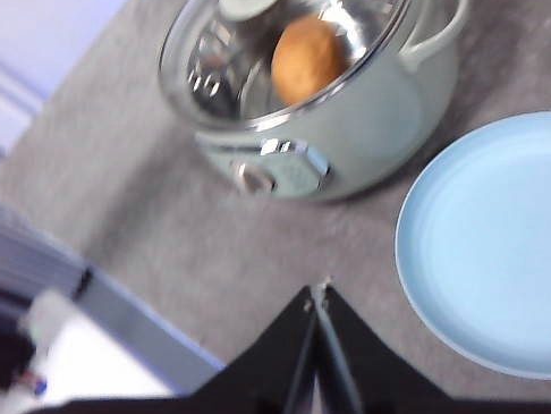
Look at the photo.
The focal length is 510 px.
3D dist the brown-orange potato @ x=306, y=57 to the plate @ x=541, y=241 = 9.4in
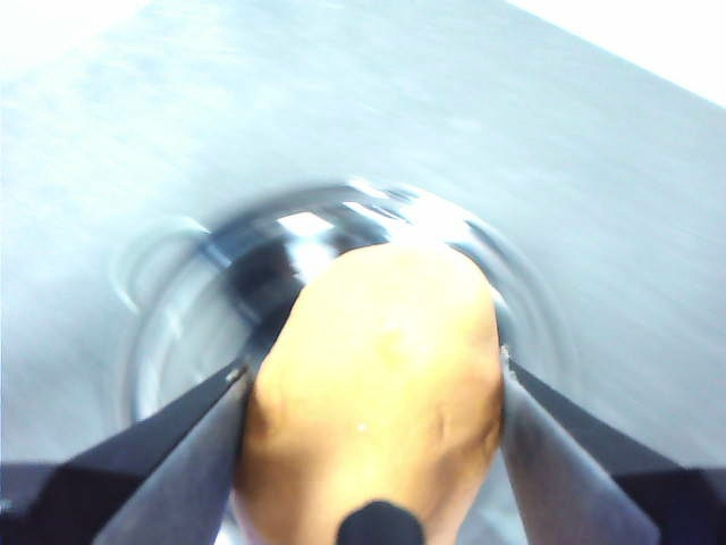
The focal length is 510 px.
3D dist the spot at x=661, y=145 to the spot at x=707, y=372 = 9.2in
